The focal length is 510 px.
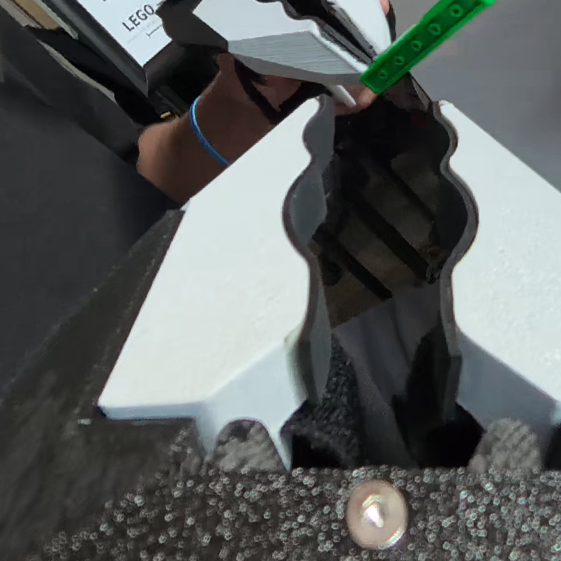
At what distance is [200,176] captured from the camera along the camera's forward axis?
14.11 inches

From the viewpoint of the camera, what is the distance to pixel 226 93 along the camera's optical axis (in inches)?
11.47

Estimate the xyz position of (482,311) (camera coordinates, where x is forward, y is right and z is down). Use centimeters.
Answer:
(7.3, 2.9, 0.4)

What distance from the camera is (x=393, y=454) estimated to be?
260 millimetres

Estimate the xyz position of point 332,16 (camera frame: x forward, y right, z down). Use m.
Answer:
(0.150, 0.016, -0.084)

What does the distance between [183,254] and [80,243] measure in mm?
194

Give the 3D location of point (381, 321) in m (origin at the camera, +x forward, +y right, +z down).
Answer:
(0.429, 0.085, 0.028)

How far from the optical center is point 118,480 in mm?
67

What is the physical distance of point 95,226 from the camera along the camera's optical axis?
28.1 centimetres

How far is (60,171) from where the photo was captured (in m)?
0.28

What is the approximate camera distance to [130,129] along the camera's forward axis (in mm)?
399

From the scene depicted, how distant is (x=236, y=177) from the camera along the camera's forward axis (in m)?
0.10

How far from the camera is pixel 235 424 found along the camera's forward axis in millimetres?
69
